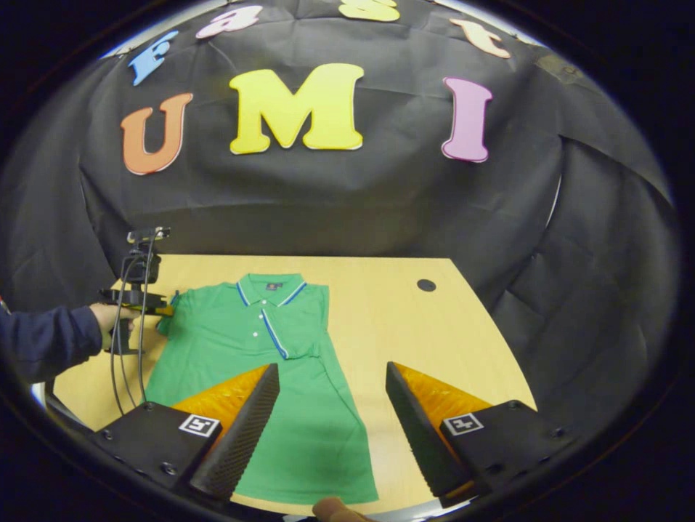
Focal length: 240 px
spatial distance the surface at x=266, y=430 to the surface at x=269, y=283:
41 centimeters.
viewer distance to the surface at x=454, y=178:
58 centimeters.
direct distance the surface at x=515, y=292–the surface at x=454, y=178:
60 centimeters.
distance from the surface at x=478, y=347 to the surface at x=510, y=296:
56 centimeters.
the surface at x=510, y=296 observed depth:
80 centimeters.
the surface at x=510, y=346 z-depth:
74 centimeters.
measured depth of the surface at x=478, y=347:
41 centimeters.
